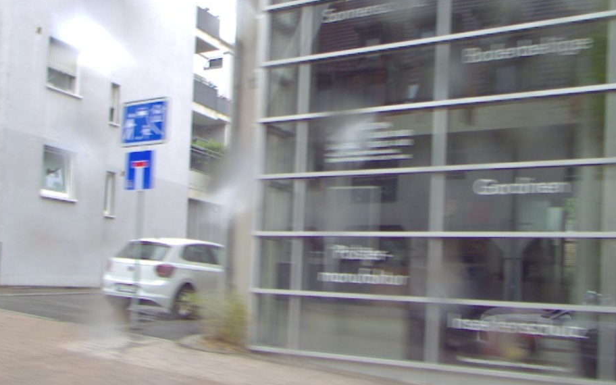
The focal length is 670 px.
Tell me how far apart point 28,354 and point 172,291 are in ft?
14.9

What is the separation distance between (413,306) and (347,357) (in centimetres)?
103

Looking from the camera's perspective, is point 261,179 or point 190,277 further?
point 190,277

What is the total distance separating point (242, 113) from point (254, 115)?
0.21 m

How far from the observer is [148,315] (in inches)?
490

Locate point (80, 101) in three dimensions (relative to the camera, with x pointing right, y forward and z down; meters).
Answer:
(-6.22, 18.21, -2.36)

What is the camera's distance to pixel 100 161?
18.7 meters

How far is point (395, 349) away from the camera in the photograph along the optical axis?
837cm

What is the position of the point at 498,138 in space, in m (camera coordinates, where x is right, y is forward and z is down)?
(2.87, 10.44, -0.76)

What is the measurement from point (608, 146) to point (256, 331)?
4580 millimetres

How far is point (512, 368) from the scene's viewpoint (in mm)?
7167

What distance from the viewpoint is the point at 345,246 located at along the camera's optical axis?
28.8ft

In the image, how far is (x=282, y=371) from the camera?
24.7 ft

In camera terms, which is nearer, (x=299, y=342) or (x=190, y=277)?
(x=299, y=342)

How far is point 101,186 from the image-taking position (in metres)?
18.7

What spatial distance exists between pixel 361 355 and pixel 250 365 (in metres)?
1.58

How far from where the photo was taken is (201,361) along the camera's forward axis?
25.5 feet

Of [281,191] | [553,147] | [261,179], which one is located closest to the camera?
[261,179]

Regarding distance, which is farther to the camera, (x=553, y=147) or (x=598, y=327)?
(x=553, y=147)

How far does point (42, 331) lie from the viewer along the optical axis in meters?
8.95

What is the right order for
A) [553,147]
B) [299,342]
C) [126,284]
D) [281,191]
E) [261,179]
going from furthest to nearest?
[126,284] > [553,147] > [281,191] > [261,179] > [299,342]

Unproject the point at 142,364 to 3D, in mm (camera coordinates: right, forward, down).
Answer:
(-1875, 7271, 1857)

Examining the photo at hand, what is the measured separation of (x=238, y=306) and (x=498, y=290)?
14.0 ft
